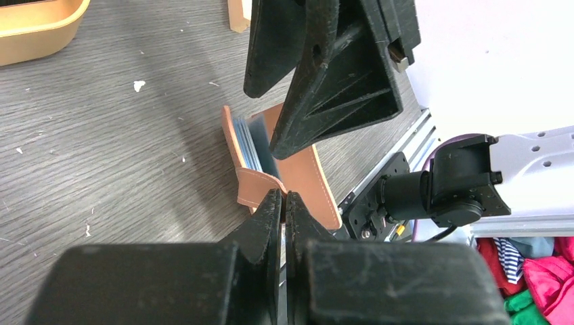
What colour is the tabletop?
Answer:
Grey
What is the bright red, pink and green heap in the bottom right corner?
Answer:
It looks like a pile of clothes or fabric.
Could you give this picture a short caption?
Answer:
Robot grippers at work over a tabletop
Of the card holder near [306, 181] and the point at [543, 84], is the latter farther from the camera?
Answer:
yes
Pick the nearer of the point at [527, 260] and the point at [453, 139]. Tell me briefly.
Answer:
That's the point at [453, 139].
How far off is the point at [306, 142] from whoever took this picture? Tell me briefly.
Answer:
Approximately 6.9 inches.
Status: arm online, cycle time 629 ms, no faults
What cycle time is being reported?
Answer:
629 ms
